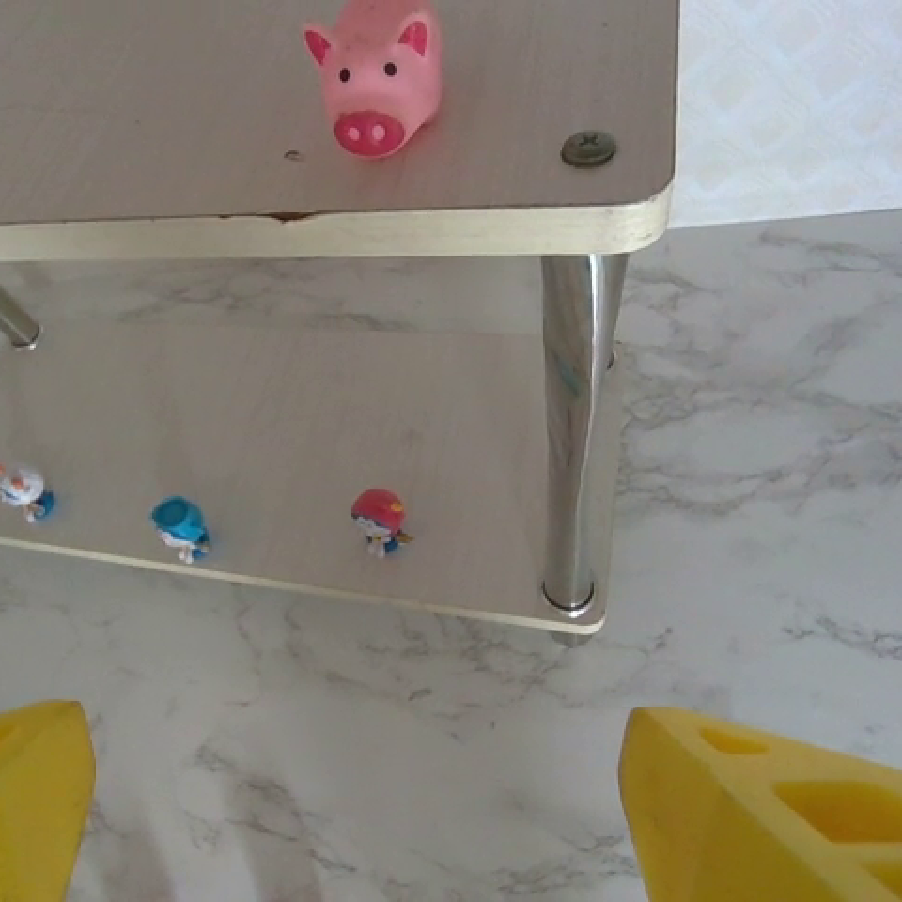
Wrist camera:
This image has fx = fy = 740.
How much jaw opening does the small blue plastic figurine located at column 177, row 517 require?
28 mm
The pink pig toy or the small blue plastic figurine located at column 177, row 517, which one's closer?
The pink pig toy
